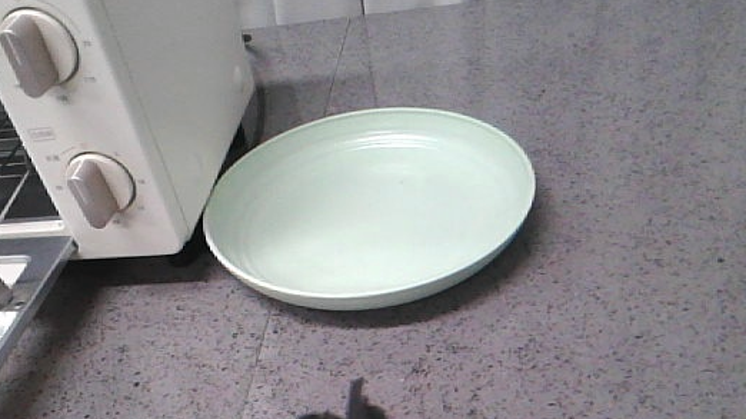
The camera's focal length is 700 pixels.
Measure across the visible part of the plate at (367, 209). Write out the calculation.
True size ≈ 18.9 cm
Opposite edges: (207, 234), (533, 184)
Size in the image = √((533 - 207)² + (234 - 184)²) = 330 px
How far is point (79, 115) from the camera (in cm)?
34.7
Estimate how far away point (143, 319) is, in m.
0.405
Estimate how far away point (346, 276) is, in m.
0.397
